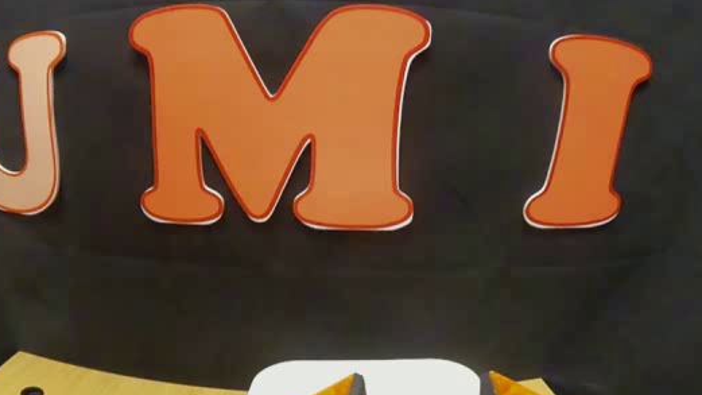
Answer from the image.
Query: Depth of the point at (136,250) from the viewer?
Options: 36.7cm | 55.8cm
Result: 55.8cm
Query: Quick sanity check: the point at (545,189) more than 40cm out from the camera?
Options: Yes | No
Result: Yes
Query: What distance separates the point at (633,299) from the camera?
Options: 118.3cm | 83.2cm | 41.2cm | 58.5cm
Result: 58.5cm
Query: Tell me the distance from the viewpoint to the point at (668,379).
Options: 15.1cm | 56.0cm | 7.8cm | 29.1cm
Result: 56.0cm
Query: How far is the point at (76,201) from where the picture was taken?
Options: 53.2cm | 103.7cm
Result: 53.2cm
Query: What distance is there between the point at (668,379) and the point at (125,340)?
Options: 96.2cm | 185.7cm
Result: 96.2cm
